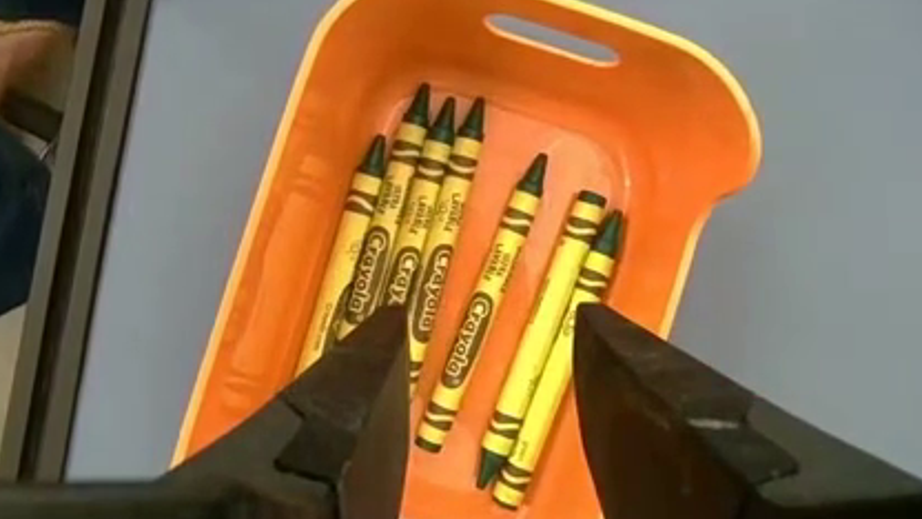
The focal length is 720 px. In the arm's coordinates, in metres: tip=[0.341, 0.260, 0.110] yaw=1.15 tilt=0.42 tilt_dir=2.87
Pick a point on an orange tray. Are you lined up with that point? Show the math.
Orange tray: pixel (650, 72)
Where the gripper would land: (486, 308)
Offset right in the image: about 0.039 m
Offset up in the image: about 0.059 m
Image right, in the arm's axes = (cos(yaw), sin(yaw)) = (cos(1.15), sin(1.15)) = (0.408, 0.913)
Image up, in the arm's axes = (-sin(yaw), cos(yaw)) = (-0.913, 0.408)
Move = offset right * image right + offset up * image up = 0.039 * (0.408, 0.913) + 0.059 * (-0.913, 0.408) = (-0.038, 0.060) m
New position = tip + move = (0.341, 0.260) + (-0.038, 0.060) = (0.303, 0.320) m
Length of the move = sqrt((-0.038)^2 + 0.060^2) = 0.071 m
Lined up (within 0.02 m)? 0.071 >= 0.02, so no
